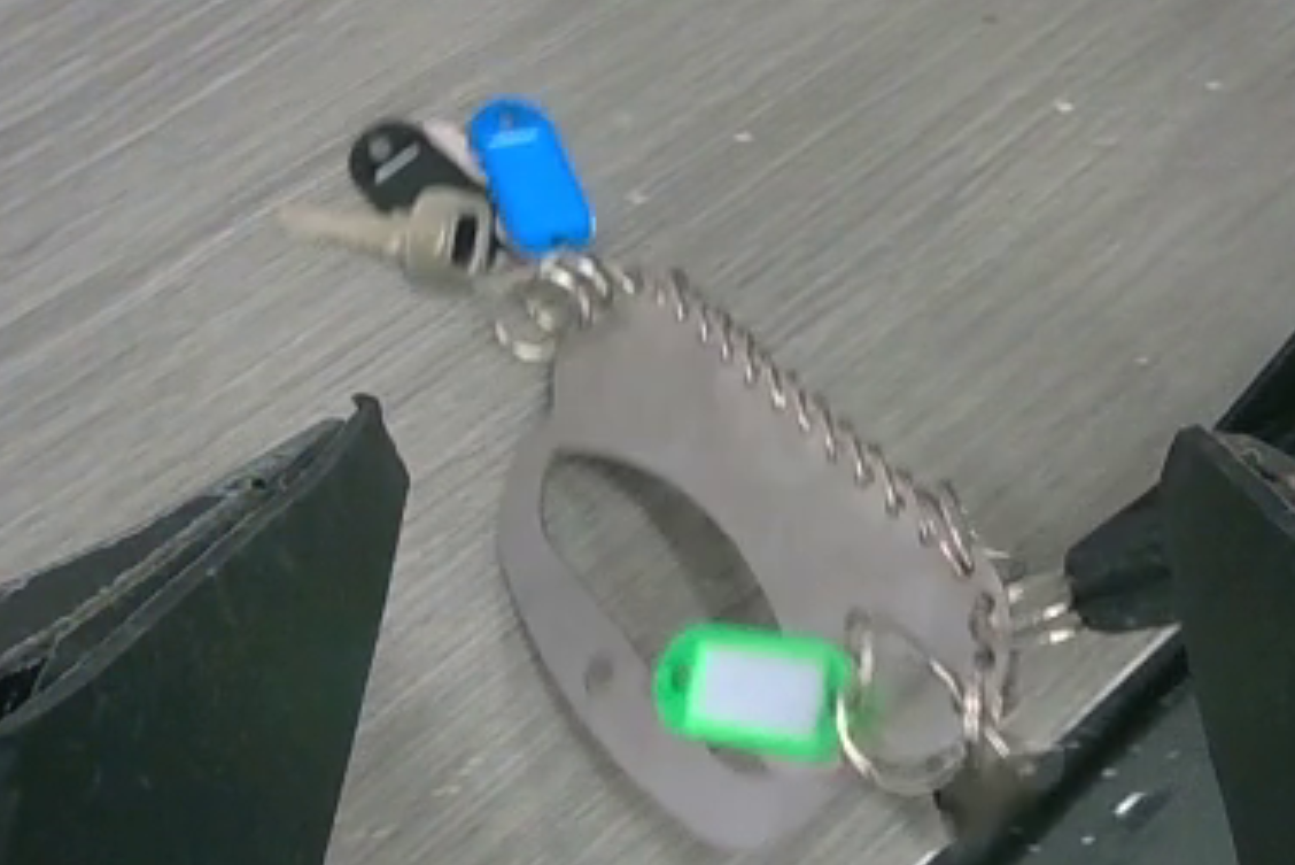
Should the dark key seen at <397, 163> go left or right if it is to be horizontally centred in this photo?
right
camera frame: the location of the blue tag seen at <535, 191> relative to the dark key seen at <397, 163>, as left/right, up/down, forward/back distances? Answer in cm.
right: 3.7 cm / down: 0.8 cm / back: 0.8 cm
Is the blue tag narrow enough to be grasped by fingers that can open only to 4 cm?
yep
